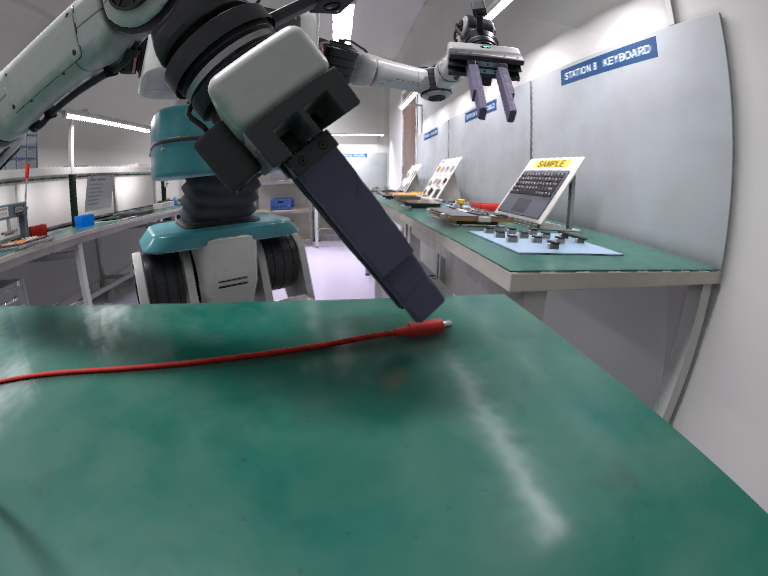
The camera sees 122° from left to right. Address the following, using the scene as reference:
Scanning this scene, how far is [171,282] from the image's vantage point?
608 millimetres

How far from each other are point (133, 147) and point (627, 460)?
4.964 m

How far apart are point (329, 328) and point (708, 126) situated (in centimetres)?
84.3

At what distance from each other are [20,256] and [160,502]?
6.156ft

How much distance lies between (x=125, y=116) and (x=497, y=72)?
451.3 centimetres

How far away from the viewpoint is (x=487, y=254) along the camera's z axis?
545 millimetres

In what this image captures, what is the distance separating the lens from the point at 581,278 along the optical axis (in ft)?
1.526

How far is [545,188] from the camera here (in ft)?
2.970

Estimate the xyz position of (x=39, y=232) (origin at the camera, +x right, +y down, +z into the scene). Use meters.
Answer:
(-1.934, -0.312, 1.355)

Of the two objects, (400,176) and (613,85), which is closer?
(613,85)

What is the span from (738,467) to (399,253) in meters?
0.845

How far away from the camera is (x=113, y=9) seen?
11.4 centimetres

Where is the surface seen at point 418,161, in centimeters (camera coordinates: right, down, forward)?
(32.6, -119.4, 326.1)

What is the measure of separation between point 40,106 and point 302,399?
0.291 metres

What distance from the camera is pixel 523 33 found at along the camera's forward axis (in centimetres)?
119.4

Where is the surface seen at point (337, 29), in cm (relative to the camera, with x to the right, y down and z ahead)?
(-50.2, -279.3, 319.1)

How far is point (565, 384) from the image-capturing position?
0.186 meters

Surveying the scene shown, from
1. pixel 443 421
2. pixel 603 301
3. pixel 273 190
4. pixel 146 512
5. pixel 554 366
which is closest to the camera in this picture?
pixel 146 512

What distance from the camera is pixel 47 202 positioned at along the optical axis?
208.2 cm

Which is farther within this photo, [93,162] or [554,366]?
[93,162]

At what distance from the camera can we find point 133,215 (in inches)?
91.14

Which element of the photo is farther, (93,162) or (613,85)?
(93,162)

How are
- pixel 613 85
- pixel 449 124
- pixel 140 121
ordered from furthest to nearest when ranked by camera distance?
pixel 140 121 > pixel 449 124 > pixel 613 85
